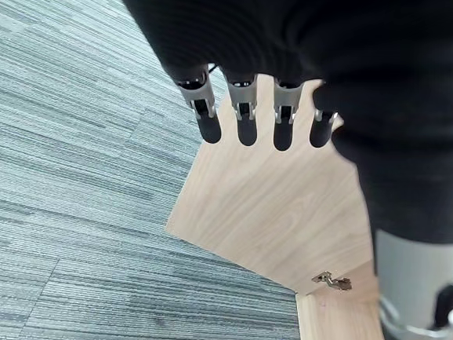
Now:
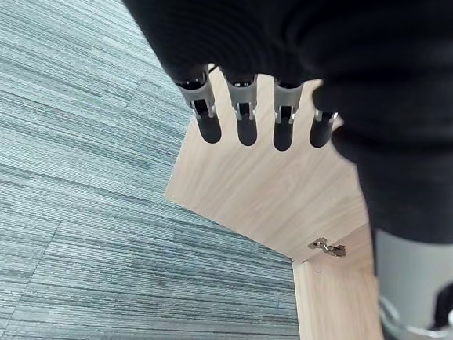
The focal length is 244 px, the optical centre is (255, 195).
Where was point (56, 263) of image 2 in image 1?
[53, 304]
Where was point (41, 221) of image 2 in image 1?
[39, 259]
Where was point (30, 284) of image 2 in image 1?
[25, 328]
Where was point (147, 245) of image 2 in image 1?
[146, 281]
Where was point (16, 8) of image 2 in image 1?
[24, 41]
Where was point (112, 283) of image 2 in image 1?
[109, 324]
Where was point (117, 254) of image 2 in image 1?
[116, 292]
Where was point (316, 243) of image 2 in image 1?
[320, 277]
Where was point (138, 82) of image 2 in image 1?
[142, 112]
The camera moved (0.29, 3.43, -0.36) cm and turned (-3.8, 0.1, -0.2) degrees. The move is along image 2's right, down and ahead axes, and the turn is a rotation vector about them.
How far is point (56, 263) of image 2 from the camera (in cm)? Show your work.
In image 1: (53, 304)
Lens distortion: small
Without the rotation = (53, 304) rotated by (3.8, -0.1, 0.2) degrees = (57, 285)
Shift in y = 285 − 263 = 22 px
Pixels from centre = 285 − 195 = 90 px
Depth = (focal length × move down − pixels from centre × move ahead) ÷ shift = (244 × 3.43 − 90 × (-0.36)) ÷ 22 = (836.92 − (-32.4)) ÷ 22 = 869.32 ÷ 22 = 39.5 cm
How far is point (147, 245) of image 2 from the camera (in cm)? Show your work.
In image 1: (146, 281)
Lens distortion: small
Without the rotation = (146, 281) rotated by (3.8, -0.1, 0.2) degrees = (147, 263)
Shift in y = 263 − 245 = 18 px
Pixels from centre = 263 − 195 = 68 px
Depth = (focal length × move down − pixels from centre × move ahead) ÷ shift = (244 × 3.43 − 68 × (-0.36)) ÷ 18 = (836.92 − (-24.48)) ÷ 18 = 861.4 ÷ 18 = 47.9 cm
